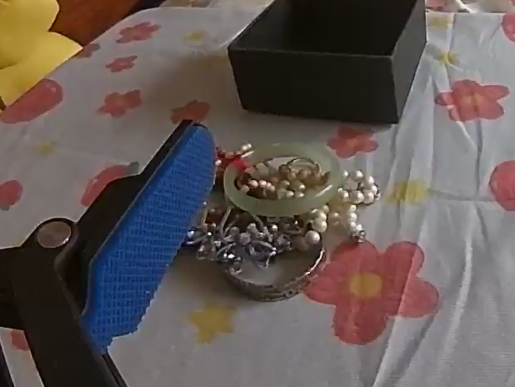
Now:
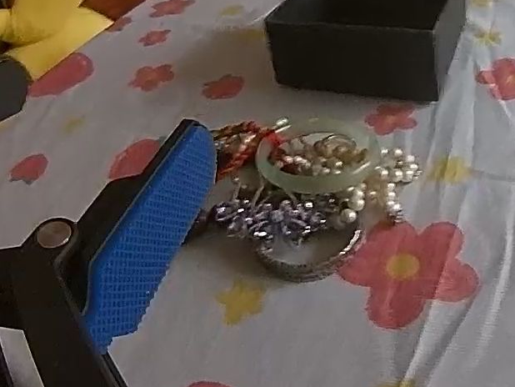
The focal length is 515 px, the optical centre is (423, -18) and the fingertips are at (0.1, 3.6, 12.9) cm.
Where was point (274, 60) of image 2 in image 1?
[238, 85]
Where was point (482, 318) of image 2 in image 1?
[444, 332]
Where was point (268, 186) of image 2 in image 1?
[235, 210]
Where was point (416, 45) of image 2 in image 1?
[375, 69]
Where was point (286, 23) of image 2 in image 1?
[249, 50]
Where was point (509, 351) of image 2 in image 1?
[471, 364]
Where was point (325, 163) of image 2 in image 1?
[289, 186]
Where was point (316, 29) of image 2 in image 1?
[278, 55]
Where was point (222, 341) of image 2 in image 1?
[197, 359]
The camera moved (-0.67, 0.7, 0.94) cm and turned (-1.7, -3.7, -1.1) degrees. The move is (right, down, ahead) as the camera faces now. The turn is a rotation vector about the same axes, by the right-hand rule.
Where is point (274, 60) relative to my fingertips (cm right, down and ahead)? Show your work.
Same point in image 1: (238, 85)
Lens distortion: too large to triangulate
Depth ≈ 36.9 cm
Right of the camera ≈ -11.1 cm
Down from the camera ≈ 5.8 cm
Offset = (right, down, depth) - fingertips = (-11.1, 5.8, 36.9) - (0.1, 3.6, 12.9) = (-11.2, 2.2, 24.0) cm
Would closing now pinch that exact spot? no
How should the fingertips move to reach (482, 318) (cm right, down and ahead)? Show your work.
Same point in image 1: (444, 332)
Lens distortion: too large to triangulate
Depth ≈ 19.4 cm
Right of the camera ≈ 2.7 cm
Down from the camera ≈ 15.0 cm
Offset = (right, down, depth) - fingertips = (2.7, 15.0, 19.4) - (0.1, 3.6, 12.9) = (2.6, 11.4, 6.5) cm
Would closing now pinch that exact spot? no
